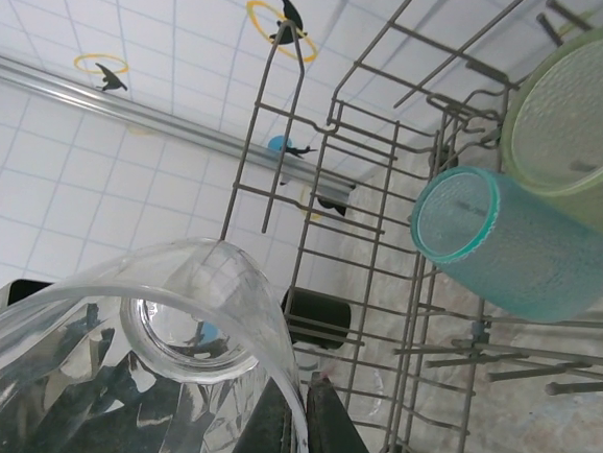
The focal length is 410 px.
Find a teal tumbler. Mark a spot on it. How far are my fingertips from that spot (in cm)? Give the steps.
Where the fingertips would meet: pixel (299, 395), depth ≈ 9.5 cm
Teal tumbler: pixel (524, 256), depth ≈ 20.3 cm
Ahead = object depth − fingertip depth = 20.3 − 9.5 = 10.8 cm
Right of the fingertips ≈ 11.5 cm
Down from the fingertips ≈ -3.0 cm
Straight-line distance = √(ahead² + right² + down²) = √(10.8² + 11.5² + (-3.0)²) = 16.1 cm
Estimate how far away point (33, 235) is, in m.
0.697
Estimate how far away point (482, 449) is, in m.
0.329
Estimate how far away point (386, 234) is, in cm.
60.7
